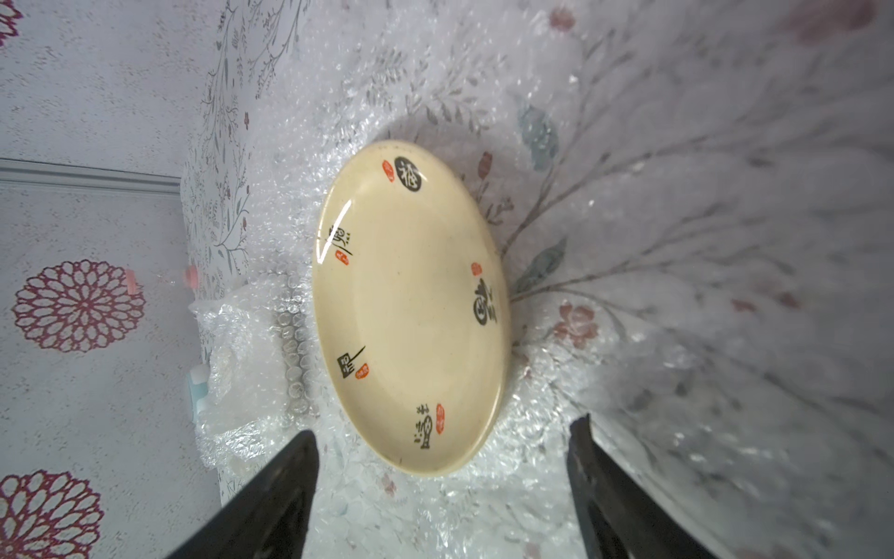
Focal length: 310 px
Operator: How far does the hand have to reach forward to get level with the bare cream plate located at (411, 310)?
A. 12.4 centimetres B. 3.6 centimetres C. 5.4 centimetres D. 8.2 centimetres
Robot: D.
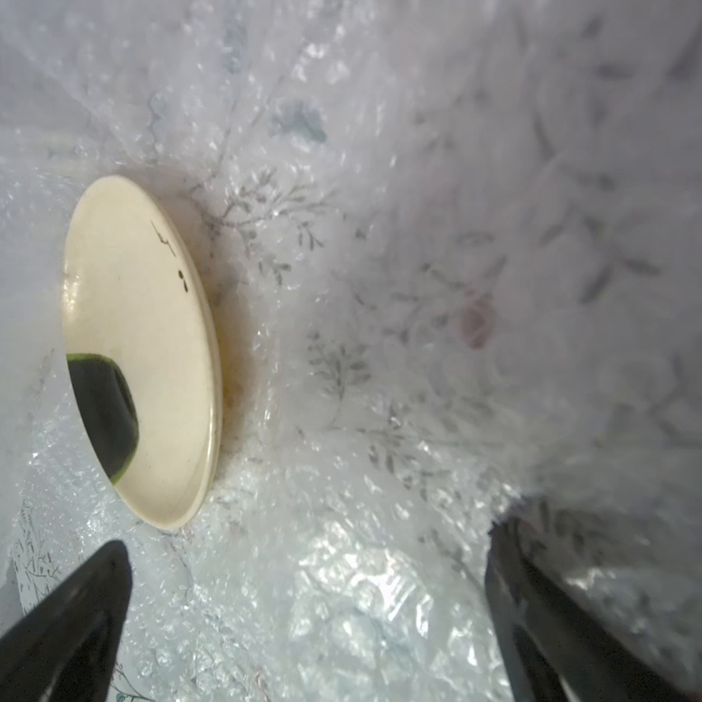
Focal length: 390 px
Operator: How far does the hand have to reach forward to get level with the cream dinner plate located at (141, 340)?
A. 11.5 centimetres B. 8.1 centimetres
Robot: A.
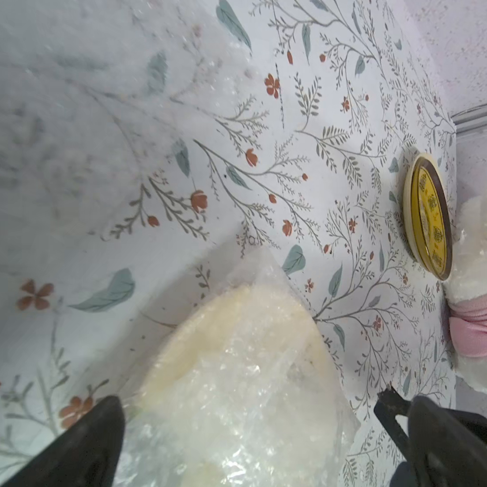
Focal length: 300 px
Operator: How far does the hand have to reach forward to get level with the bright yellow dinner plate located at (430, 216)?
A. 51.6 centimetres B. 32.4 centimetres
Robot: B.
